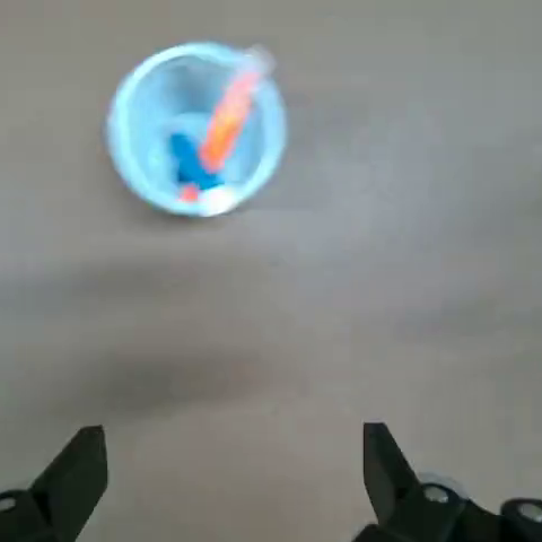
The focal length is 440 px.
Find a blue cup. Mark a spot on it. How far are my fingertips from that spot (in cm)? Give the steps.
Where the fingertips would meet: pixel (238, 426), depth ≈ 15.6 cm
Blue cup: pixel (172, 95), depth ≈ 27.0 cm
Ahead = object depth − fingertip depth = 27.0 − 15.6 = 11.4 cm
Right of the fingertips ≈ -4.7 cm
Down from the fingertips ≈ -16.5 cm
Total distance = √(ahead² + right² + down²) = √(11.4² + (-4.7)² + (-16.5)²) = 20.6 cm
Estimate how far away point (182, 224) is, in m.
0.339
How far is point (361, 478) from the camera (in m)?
0.364
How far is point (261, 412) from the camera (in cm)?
35.5
